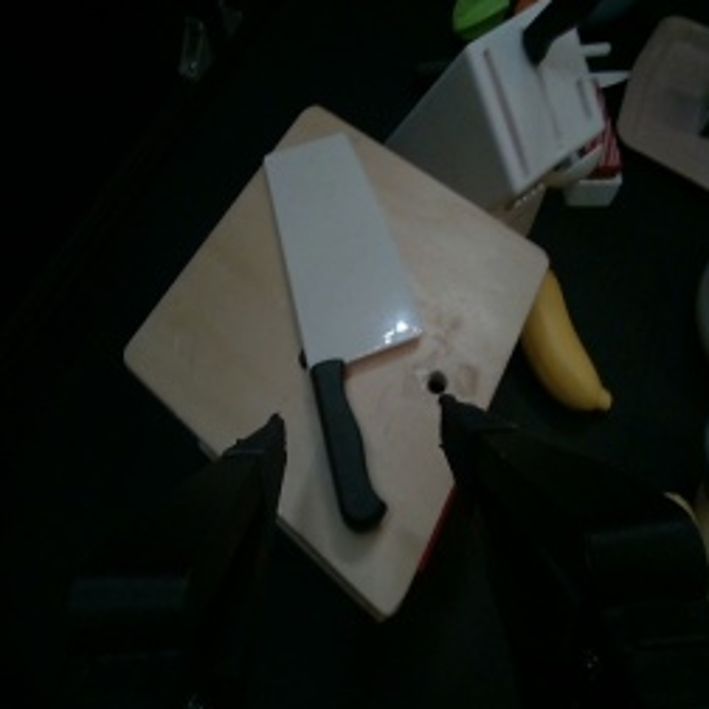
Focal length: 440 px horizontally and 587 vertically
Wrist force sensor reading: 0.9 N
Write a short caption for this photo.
Cleaver resting on a cutting board

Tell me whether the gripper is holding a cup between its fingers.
No, there is no cup between the gripper's fingers.

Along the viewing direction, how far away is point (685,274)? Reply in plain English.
Approximately 341 millimeters.

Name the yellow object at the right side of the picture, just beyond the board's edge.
It is a banana.

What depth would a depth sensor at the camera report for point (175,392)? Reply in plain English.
It's about 193 millimeters away.

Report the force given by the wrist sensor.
0.9 N

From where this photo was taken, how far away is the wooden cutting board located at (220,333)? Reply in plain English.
Looks like 201 millimeters.

